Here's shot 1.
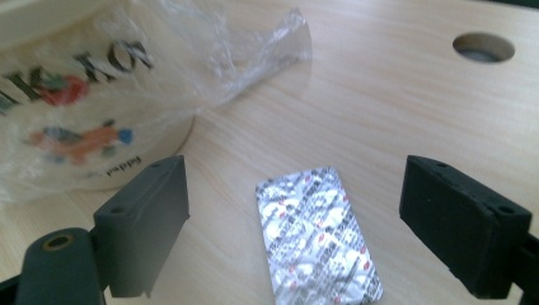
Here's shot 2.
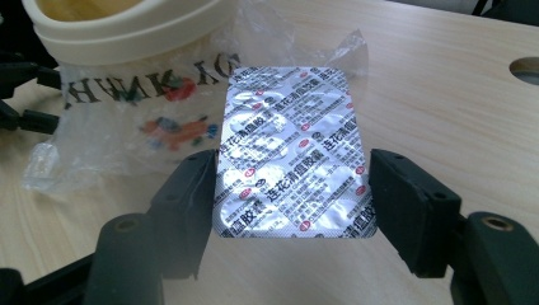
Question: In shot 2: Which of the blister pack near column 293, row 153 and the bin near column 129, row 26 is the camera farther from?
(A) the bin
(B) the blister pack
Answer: (A) the bin

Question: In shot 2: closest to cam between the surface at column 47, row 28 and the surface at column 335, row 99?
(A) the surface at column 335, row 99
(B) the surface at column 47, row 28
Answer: (A) the surface at column 335, row 99

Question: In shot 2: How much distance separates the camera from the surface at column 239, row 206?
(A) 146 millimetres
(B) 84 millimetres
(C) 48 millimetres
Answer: (B) 84 millimetres

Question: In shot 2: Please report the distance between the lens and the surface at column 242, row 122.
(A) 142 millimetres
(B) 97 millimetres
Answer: (B) 97 millimetres

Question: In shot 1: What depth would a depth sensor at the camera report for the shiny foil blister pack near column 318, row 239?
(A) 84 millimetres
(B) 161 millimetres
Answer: (B) 161 millimetres

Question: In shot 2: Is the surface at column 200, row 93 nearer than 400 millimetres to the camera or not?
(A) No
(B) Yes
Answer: (B) Yes

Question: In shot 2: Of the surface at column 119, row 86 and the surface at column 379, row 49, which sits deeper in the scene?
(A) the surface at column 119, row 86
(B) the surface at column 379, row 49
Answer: (B) the surface at column 379, row 49

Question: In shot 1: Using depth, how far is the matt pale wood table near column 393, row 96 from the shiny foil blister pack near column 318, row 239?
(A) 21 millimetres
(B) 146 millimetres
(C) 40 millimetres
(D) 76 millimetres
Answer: (B) 146 millimetres

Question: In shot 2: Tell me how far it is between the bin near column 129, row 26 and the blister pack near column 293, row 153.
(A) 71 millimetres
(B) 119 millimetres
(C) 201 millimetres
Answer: (B) 119 millimetres

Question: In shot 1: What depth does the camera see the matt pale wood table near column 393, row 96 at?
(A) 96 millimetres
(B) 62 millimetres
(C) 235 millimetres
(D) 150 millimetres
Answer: (C) 235 millimetres

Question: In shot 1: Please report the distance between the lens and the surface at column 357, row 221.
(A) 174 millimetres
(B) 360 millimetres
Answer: (A) 174 millimetres

